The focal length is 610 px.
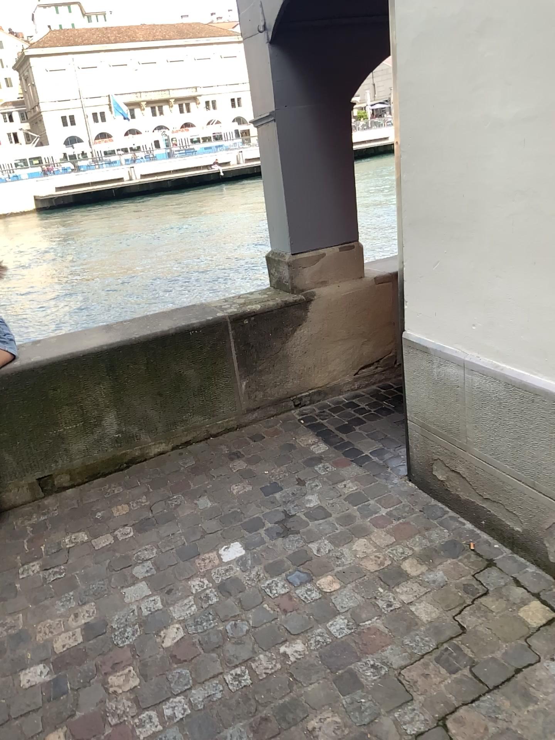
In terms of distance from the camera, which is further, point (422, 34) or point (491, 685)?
point (422, 34)

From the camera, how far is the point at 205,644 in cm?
204

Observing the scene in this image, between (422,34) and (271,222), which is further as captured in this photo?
(271,222)

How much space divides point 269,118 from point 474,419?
2.02 meters

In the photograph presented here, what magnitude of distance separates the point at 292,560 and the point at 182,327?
4.82 ft

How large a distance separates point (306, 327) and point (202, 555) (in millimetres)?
1571

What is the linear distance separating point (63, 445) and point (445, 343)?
2.00m

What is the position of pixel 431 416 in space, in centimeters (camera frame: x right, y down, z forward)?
(63, 22, 248)

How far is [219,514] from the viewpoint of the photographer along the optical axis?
2783 mm

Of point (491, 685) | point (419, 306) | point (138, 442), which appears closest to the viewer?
point (491, 685)

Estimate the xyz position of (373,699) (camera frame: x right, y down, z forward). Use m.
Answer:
(0.28, 0.97, 1.76)

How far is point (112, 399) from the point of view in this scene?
3223 mm

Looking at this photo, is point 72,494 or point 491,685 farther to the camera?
point 72,494

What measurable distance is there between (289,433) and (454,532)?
1220 millimetres

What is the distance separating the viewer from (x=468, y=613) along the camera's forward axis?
6.60 feet

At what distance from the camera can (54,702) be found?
1.90 metres

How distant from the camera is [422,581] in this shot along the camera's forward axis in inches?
86.1

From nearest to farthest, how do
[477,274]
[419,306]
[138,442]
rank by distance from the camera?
[477,274] < [419,306] < [138,442]

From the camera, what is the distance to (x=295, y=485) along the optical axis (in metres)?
2.92

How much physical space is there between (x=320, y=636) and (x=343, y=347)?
2.05m

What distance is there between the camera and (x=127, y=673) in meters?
1.98

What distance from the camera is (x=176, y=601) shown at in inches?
89.2

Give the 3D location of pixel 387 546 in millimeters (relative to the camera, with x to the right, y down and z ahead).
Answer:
(434, 720, 2396)
